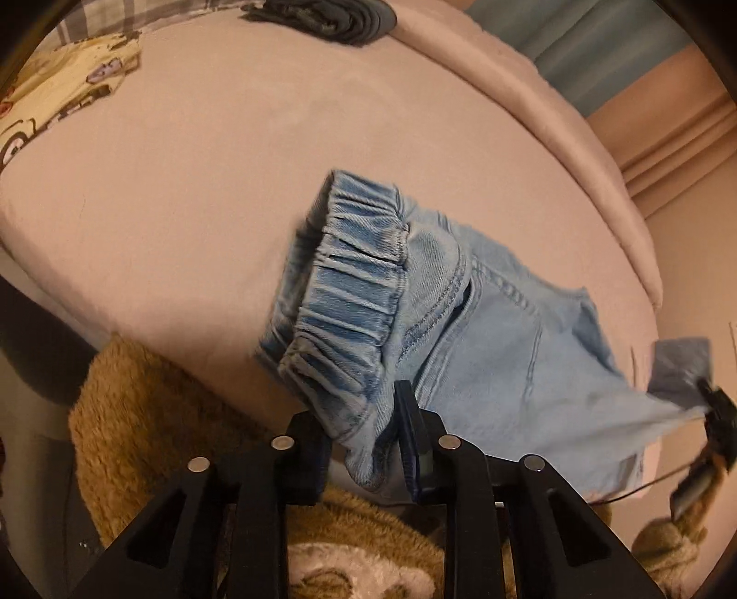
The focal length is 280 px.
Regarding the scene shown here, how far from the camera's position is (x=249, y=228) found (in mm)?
150

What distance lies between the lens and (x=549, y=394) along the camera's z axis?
20.7cm

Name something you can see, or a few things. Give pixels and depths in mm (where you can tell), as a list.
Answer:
- pink bed (193,194): 141 mm
- gathered elastic waistband (349,286): 107 mm
- brown fuzzy rug (152,414): 102 mm
- patterned pillow (60,87)

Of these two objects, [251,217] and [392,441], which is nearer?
[392,441]

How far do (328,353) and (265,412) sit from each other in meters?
0.060

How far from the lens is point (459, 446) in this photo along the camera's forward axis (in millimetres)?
71

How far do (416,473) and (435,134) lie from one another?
327mm

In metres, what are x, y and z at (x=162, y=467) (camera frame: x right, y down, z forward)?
(-0.101, 0.079, 0.095)

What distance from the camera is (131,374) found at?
0.102m

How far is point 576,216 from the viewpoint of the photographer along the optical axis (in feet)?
1.359

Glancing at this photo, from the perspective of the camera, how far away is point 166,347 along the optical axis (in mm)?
114

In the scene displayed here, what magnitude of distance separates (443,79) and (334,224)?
1.592ft

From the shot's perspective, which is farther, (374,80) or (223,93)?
(374,80)

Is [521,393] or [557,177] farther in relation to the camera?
[557,177]

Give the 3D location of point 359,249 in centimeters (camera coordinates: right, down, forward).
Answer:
(-0.3, -2.4, 11.3)

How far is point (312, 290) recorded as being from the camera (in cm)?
10.4

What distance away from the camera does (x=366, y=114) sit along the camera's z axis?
233 millimetres

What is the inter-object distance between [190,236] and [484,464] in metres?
0.172
